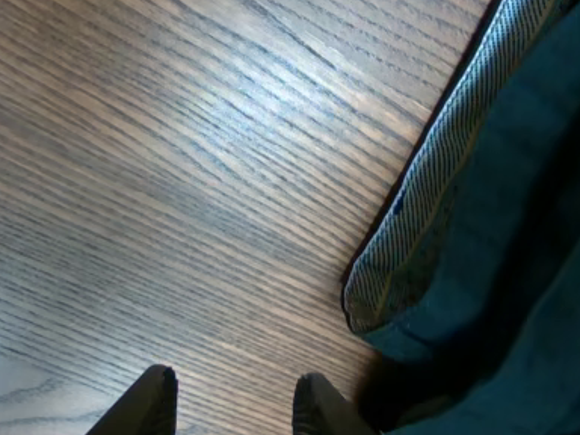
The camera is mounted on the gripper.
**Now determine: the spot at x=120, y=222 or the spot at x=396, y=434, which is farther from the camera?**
the spot at x=396, y=434

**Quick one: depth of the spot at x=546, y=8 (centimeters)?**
20.0 centimeters

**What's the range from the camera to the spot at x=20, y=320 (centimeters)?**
17.6 centimeters

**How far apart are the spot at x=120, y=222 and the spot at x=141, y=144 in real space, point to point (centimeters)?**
3.1 centimeters

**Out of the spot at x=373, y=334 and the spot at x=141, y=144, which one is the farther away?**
the spot at x=373, y=334

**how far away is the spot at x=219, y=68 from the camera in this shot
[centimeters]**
17.6 centimeters

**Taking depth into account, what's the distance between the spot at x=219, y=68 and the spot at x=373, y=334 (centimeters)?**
12.3 centimeters

